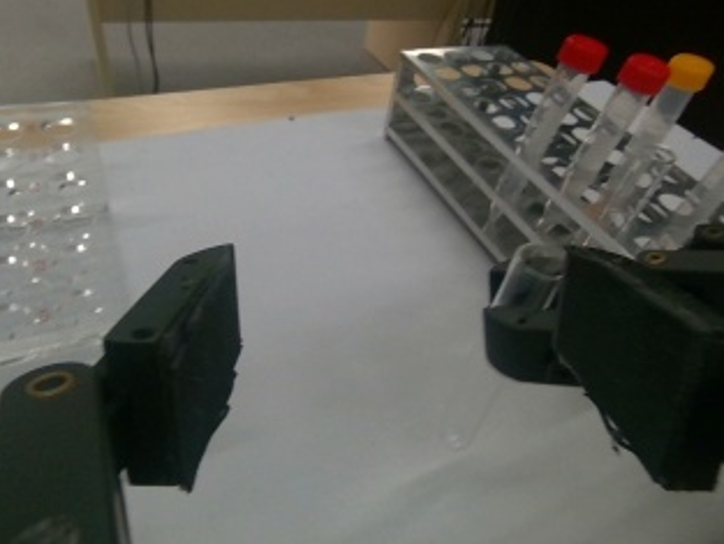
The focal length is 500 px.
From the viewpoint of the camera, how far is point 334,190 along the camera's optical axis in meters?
0.36

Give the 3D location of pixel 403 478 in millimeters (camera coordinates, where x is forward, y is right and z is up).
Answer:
(221, 18, -90)

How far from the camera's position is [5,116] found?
9.26 inches

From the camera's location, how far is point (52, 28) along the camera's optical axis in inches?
77.97

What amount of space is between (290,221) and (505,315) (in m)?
0.21

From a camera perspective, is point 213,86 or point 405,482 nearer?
point 405,482

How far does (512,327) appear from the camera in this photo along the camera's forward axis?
0.449ft

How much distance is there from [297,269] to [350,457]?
0.383ft

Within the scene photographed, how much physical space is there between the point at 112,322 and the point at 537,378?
0.14 metres

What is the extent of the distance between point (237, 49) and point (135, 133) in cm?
191.0

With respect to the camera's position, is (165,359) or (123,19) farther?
(123,19)

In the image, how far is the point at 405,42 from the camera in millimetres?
1987

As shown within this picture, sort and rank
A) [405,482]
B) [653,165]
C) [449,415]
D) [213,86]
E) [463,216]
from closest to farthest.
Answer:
[405,482] → [449,415] → [653,165] → [463,216] → [213,86]

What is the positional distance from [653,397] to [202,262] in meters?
0.08

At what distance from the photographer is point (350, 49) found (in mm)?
2285

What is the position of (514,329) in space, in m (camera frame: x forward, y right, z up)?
(0.137, 0.041, -0.016)

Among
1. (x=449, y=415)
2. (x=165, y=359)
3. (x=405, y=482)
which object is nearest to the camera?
(x=165, y=359)

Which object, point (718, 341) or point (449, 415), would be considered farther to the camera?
point (449, 415)

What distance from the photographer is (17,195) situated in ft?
0.67

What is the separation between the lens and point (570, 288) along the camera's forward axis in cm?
10.5

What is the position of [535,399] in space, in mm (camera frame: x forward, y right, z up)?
(262, 90, -66)

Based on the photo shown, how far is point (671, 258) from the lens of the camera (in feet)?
0.52

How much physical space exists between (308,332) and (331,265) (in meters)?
0.05
